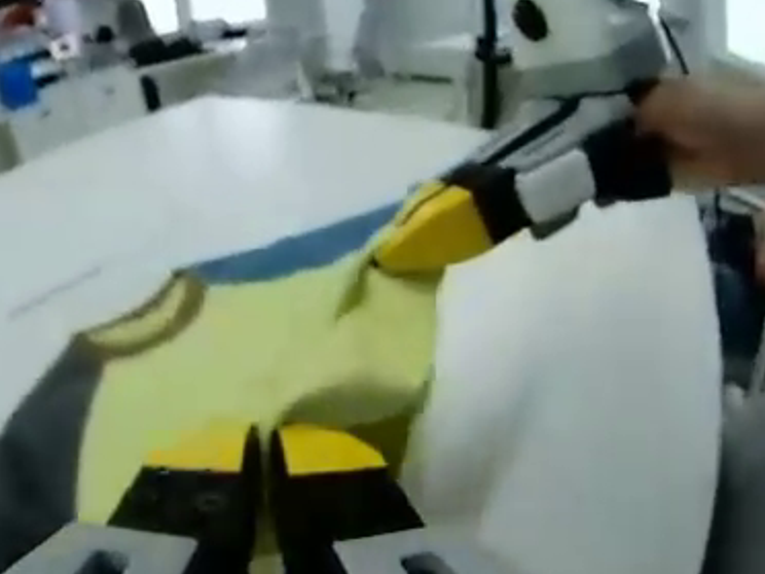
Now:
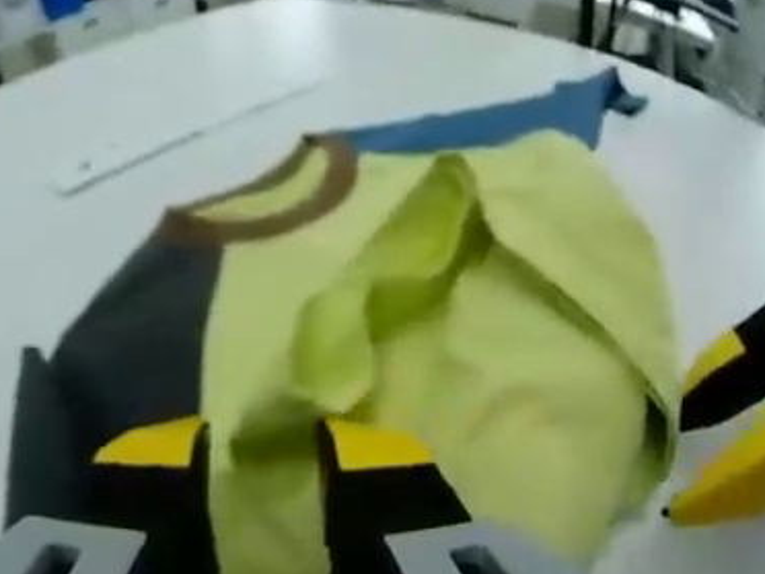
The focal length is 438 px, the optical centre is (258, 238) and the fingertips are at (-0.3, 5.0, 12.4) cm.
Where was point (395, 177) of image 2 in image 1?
[233, 304]
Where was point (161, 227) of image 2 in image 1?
[69, 347]
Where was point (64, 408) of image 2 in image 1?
[13, 474]
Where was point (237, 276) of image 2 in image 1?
[112, 387]
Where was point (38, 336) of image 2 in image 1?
out of view
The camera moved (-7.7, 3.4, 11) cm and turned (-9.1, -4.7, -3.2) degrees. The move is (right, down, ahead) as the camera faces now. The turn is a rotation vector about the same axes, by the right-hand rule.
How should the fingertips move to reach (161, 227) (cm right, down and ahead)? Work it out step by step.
Same point in image 1: (69, 347)
Lens distortion: too large to triangulate
Depth ≈ 23.8 cm
Right of the camera = (x - centre x) * depth / focal length = (161 - 258) * 23.8 / 438 = -5.3 cm
Down from the camera = (y - centre y) * depth / focal length = (227 - 238) * 23.8 / 438 = -0.6 cm
Offset = (right, down, depth) - fingertips = (-5.3, -0.6, 23.8) - (-0.3, 5.0, 12.4) = (-5.0, -5.6, 11.4) cm
Between the fingers? no
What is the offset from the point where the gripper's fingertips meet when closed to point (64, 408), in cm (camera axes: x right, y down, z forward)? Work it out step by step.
Same point in image 1: (13, 474)
Lens distortion: too large to triangulate
Depth ≈ 13.8 cm
Right of the camera ≈ -7.0 cm
Down from the camera ≈ 6.1 cm
Offset = (right, down, depth) - fingertips = (-7.0, 6.1, 13.8) - (-0.3, 5.0, 12.4) = (-6.7, 1.1, 1.4) cm
Between the fingers? no
